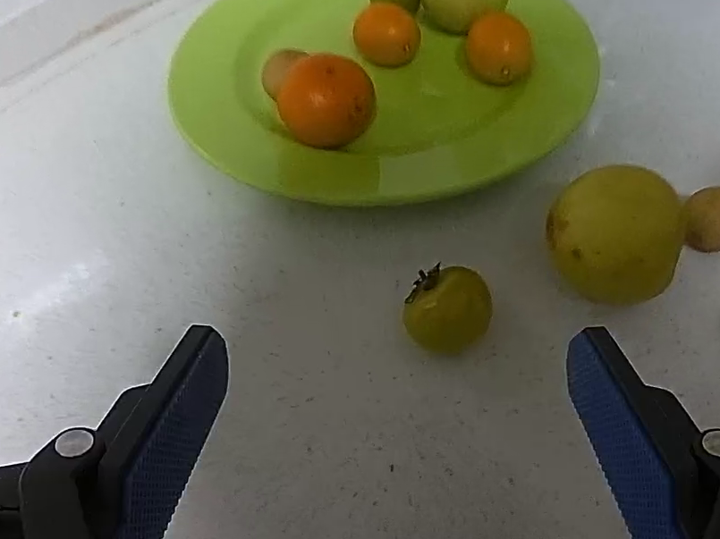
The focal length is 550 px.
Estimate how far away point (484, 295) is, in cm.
17.6
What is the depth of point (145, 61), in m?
0.31
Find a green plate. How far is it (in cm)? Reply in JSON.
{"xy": [520, 137], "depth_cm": 23.0}
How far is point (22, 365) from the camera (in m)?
0.18
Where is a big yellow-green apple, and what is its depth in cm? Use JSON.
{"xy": [616, 233], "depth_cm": 16.6}
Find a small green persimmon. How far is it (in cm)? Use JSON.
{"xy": [446, 309], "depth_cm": 17.0}
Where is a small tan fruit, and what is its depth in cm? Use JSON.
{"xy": [717, 220], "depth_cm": 19.1}
